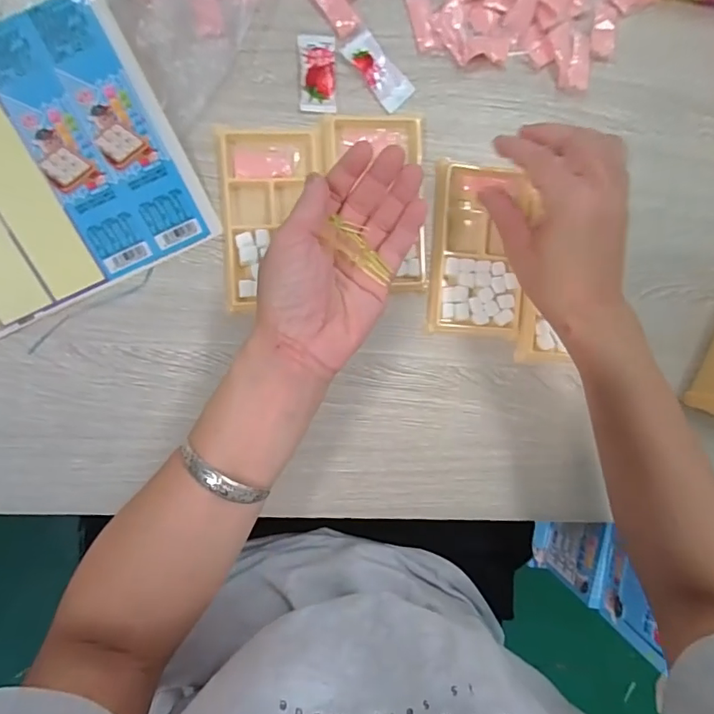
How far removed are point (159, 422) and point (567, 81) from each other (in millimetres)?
417

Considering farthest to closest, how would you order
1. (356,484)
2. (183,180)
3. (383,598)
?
(356,484), (183,180), (383,598)

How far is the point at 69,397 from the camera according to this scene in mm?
370

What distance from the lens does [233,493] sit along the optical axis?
0.278 metres

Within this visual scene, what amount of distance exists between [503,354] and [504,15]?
0.874 ft

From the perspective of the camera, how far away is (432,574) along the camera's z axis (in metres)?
0.424

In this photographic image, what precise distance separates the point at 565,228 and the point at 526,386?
0.157m

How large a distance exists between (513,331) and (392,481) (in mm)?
158

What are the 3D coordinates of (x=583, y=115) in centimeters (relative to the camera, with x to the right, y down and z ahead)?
(18.6, -19.8, 41.0)

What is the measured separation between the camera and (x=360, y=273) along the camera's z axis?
310mm

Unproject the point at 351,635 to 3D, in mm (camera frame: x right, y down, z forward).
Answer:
(-3, 157, 281)

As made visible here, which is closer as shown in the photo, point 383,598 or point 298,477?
point 383,598

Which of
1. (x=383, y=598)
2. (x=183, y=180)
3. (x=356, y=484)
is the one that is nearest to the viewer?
(x=383, y=598)

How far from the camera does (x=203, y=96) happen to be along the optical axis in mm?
368

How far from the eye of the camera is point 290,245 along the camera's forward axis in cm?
27.5

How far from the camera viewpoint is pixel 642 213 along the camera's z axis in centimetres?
42.4

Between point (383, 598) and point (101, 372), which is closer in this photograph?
point (383, 598)

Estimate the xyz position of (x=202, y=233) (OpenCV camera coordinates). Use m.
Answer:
(-0.117, -0.093, 0.377)

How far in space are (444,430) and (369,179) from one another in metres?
0.208

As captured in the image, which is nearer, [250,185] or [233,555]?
[233,555]

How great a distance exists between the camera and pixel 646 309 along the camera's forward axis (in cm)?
43.1

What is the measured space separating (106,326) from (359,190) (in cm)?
21.3

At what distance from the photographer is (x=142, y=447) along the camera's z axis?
380 millimetres
